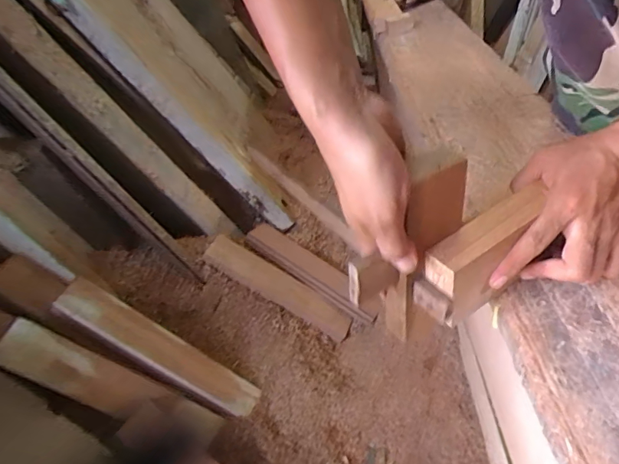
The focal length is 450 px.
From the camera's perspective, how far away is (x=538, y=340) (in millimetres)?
359

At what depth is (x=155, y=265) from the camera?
39.65 inches

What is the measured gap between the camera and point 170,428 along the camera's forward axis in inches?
31.16

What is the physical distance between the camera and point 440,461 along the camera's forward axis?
2.732 feet

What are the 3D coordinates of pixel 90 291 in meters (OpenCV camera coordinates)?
(-0.399, 0.109, 0.852)

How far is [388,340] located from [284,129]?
85.5 cm

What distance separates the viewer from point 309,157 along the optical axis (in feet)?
5.077

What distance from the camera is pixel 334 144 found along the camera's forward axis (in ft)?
1.027

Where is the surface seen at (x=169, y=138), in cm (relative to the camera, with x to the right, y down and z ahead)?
(-34.5, -23.4, 113.9)

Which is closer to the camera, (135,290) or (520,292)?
(520,292)

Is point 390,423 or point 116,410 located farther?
point 390,423

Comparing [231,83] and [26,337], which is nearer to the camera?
[26,337]

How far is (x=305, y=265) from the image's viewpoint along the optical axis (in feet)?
3.746

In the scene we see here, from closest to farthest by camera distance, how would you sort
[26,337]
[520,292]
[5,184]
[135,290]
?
[520,292], [26,337], [5,184], [135,290]

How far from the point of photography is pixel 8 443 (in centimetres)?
60.5

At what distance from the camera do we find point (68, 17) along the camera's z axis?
940 millimetres

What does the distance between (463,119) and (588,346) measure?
1.396ft

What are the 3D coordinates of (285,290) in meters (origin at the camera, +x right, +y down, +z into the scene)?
(-0.055, 0.139, 1.069)

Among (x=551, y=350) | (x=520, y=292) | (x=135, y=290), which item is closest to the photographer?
(x=551, y=350)

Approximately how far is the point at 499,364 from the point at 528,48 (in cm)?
230.3

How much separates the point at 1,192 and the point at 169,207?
313 mm

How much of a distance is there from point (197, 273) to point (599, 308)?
827 millimetres

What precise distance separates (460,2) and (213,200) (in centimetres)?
122.1
